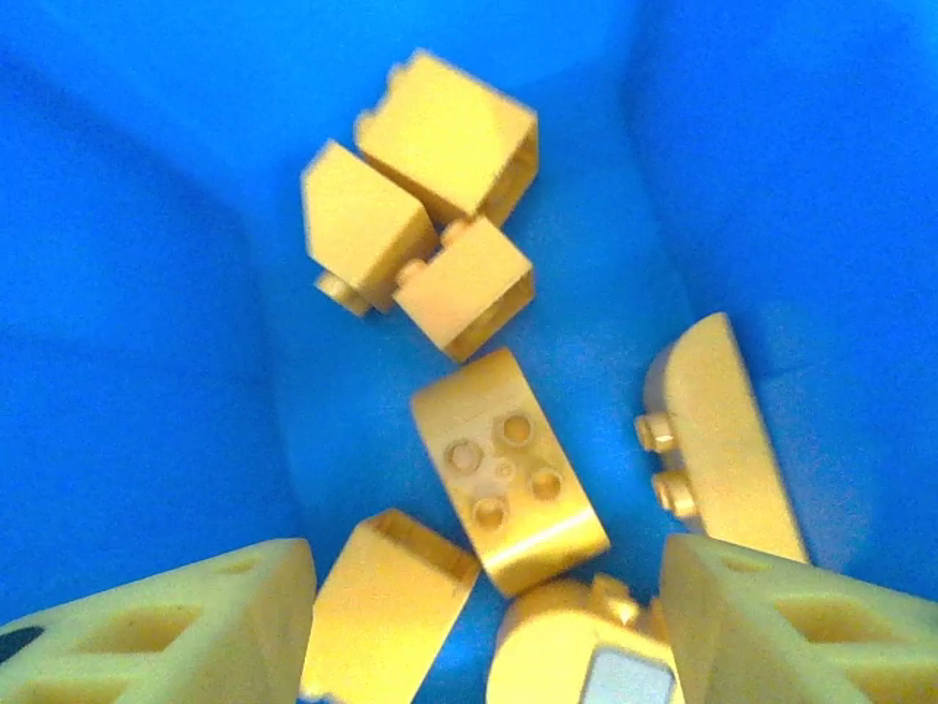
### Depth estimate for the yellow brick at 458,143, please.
14.9 centimeters.

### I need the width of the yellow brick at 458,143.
Probably around 3.4 centimeters.

